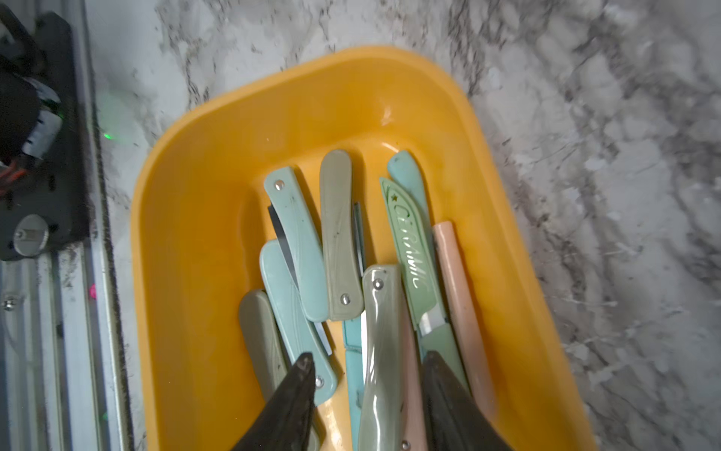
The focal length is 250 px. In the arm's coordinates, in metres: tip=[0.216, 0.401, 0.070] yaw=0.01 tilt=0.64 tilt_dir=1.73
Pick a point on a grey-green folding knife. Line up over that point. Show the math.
Grey-green folding knife: pixel (380, 332)
Spot straight below the gripper: (371, 338)
Error right in the picture ≈ 0.005 m
Error up in the picture ≈ 0.003 m
Picture right, in the arm's axes = (cos(yaw), sin(yaw)) = (cos(0.01), sin(0.01)) = (1.000, 0.010)
Picture up, in the arm's axes = (-sin(yaw), cos(yaw)) = (-0.010, 1.000)
Move = error right * picture right + error up * picture up = 0.005 * (1.000, 0.010) + 0.003 * (-0.010, 1.000) = (0.005, 0.003) m
New position = tip + move = (0.216, 0.401) + (0.005, 0.003) = (0.221, 0.404) m
Distance to move = sqrt(0.005^2 + 0.003^2) = 0.006 m
Lined up before moving (within 0.02 m)? 0.006 < 0.02, so yes
